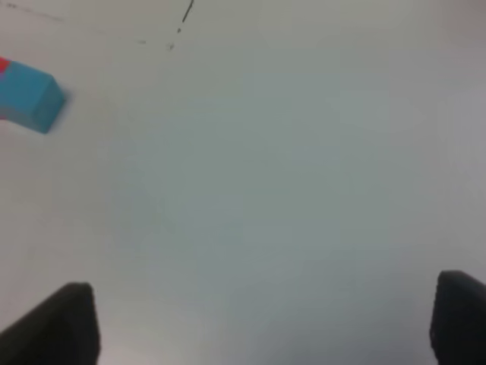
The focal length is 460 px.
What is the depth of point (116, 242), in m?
0.393
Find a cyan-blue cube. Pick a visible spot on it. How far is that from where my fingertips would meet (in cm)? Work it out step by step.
Where the fingertips would meet: pixel (254, 298), depth: about 12.0 cm
Cyan-blue cube: pixel (29, 96), depth: about 39.4 cm
Ahead = object depth - fingertip depth = 39.4 - 12.0 = 27.4 cm
Right of the fingertips: about -18.4 cm
Down from the fingertips: about -10.2 cm
Distance = sqrt(ahead^2 + right^2 + down^2) = sqrt(27.4^2 + (-18.4)^2 + (-10.2)^2) = 34.5 cm
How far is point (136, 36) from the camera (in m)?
0.472
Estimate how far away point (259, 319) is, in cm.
37.8
